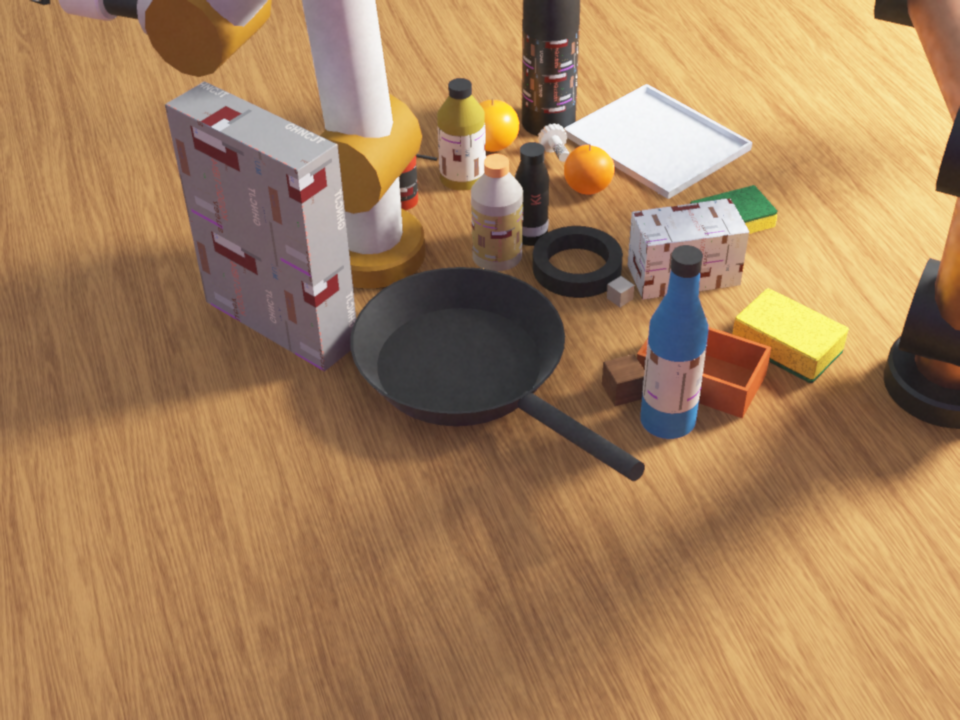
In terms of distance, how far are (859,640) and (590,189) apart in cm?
70.9

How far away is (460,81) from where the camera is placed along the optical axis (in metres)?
1.69

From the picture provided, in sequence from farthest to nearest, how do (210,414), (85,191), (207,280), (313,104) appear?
(313,104) > (85,191) > (207,280) > (210,414)

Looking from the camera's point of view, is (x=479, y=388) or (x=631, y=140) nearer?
(x=479, y=388)

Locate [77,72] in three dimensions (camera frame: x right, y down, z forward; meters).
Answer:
(-0.599, -0.428, 1.985)

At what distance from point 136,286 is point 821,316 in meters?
0.82

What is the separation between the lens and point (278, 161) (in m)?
1.34

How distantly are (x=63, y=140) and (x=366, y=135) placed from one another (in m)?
0.58

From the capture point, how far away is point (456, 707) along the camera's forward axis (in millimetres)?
1203

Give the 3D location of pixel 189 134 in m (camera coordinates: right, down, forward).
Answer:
(-0.308, -0.239, 1.415)

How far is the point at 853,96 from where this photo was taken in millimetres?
1906

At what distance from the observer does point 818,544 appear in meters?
1.33

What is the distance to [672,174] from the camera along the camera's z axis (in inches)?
69.81

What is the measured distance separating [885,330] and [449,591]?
62.0 cm

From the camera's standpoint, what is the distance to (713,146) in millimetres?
1818

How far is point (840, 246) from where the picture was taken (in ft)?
5.46

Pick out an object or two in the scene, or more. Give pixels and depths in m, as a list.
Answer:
- cube [623, 379]: 1.449 m
- box [692, 228]: 1.562 m

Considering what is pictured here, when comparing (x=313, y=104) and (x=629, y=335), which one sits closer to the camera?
(x=629, y=335)
